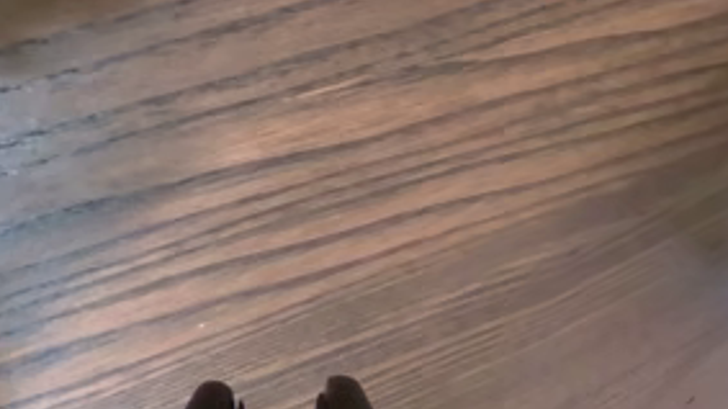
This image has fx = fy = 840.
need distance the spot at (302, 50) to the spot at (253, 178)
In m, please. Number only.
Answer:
0.024
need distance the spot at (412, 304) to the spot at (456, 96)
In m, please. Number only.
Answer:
0.059
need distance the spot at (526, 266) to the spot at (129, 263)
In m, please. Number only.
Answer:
0.112
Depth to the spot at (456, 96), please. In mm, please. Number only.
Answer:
152
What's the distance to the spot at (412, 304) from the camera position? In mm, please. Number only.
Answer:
194
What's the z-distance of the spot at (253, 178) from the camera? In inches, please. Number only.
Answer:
5.3
